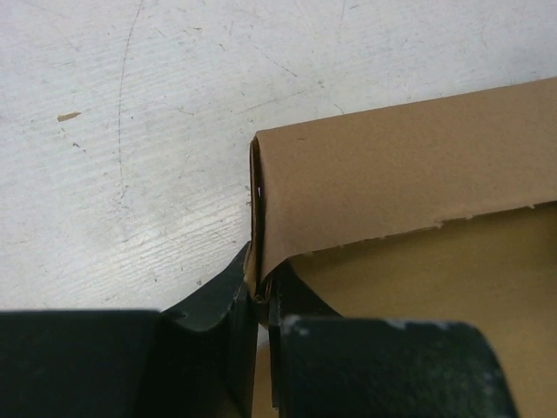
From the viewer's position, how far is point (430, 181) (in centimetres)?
9.8

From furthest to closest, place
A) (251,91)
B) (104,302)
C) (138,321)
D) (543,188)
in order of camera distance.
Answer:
(251,91), (104,302), (543,188), (138,321)

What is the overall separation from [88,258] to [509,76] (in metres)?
0.282

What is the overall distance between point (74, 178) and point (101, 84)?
5.6 cm

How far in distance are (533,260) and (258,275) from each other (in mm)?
177

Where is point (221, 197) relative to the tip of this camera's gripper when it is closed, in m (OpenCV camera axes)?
(-0.026, -0.026, 0.043)

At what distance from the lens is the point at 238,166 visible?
0.642ft

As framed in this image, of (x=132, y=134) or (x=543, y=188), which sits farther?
(x=132, y=134)

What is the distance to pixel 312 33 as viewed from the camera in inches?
8.36

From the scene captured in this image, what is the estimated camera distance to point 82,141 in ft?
0.615

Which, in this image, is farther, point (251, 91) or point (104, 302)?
point (251, 91)

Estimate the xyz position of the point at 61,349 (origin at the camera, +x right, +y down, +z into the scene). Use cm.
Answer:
(-2.0, 1.3, 3.1)

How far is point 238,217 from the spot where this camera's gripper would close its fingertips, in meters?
0.047

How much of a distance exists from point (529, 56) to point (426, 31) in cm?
7.3

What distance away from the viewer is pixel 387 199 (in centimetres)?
9.6

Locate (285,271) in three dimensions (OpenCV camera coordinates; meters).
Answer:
(0.003, 0.018, 0.109)

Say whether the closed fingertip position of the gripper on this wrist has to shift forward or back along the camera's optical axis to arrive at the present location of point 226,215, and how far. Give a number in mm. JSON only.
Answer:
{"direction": "forward", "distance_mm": 42}

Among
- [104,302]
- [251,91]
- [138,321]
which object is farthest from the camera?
[251,91]

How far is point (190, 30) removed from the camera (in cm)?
20.3

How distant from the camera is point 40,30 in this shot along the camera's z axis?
193 millimetres

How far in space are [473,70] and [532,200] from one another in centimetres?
16.6

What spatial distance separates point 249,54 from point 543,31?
7.97 inches

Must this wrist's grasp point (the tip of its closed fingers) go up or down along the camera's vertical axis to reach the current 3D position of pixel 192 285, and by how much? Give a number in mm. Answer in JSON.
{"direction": "down", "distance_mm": 22}

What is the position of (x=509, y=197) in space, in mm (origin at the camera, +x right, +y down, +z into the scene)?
(65, -4, 95)

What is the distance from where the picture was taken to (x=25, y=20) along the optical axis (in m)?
0.193

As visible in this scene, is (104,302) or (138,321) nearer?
(138,321)

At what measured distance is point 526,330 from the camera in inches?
7.47
